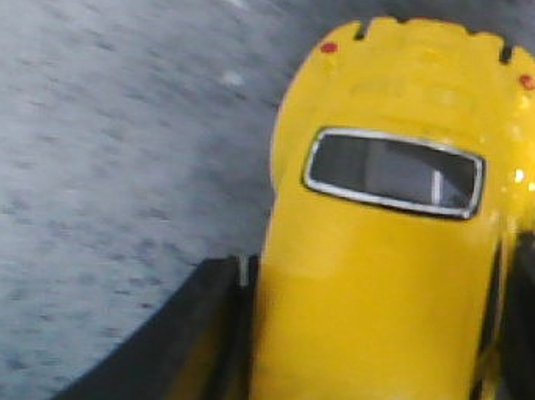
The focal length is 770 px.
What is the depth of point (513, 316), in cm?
10.8
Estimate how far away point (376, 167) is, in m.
0.105
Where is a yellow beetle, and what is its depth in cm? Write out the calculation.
Pixel: (412, 142)
Edges: (260, 269), (502, 298)
Span in the image = √((502 - 260)² + (298 - 269)²) = 244 px
Actual span ≈ 3.4 cm
Distance from the camera = focal length × actual span / span in the image = 770 × 3.4 / 244 = 10.7 cm
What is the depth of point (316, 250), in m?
0.103
